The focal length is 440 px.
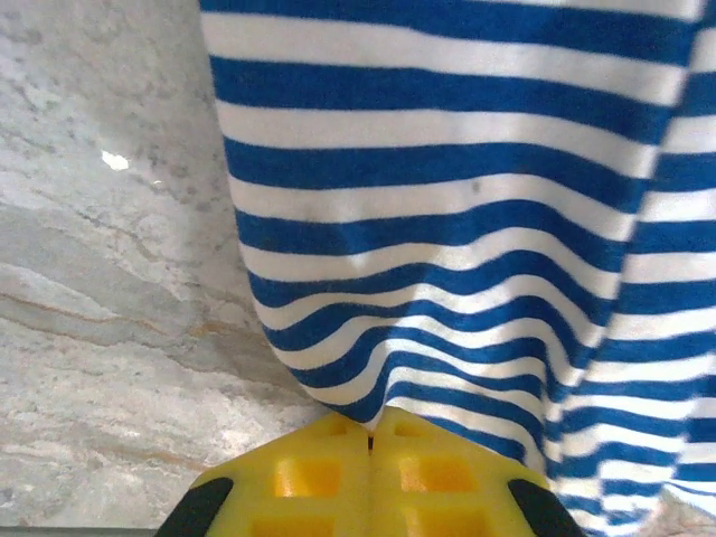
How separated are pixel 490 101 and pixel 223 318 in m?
0.060

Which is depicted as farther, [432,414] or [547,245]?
[432,414]

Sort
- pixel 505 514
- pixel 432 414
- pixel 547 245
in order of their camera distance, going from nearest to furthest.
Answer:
pixel 505 514
pixel 547 245
pixel 432 414

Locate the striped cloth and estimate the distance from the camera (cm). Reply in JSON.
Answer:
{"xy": [448, 224], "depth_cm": 7.5}

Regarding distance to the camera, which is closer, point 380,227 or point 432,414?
point 380,227

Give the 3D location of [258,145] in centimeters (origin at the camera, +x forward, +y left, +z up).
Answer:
(6.2, 1.5, 1.7)

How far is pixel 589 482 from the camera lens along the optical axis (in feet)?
0.357

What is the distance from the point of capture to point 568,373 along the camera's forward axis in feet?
0.293

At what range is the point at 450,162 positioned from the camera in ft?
0.226

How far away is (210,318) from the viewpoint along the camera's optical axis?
84mm

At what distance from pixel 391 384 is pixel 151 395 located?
0.167 feet

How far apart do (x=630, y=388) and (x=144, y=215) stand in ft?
0.334

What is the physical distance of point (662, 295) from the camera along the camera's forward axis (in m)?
0.082

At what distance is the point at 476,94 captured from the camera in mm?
64

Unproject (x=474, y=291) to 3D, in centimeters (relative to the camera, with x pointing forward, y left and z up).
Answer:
(8.3, -2.1, -0.4)

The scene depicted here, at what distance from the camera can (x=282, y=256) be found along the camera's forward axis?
0.071 metres

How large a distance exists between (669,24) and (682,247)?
0.038 m

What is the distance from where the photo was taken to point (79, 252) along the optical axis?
2.87 inches
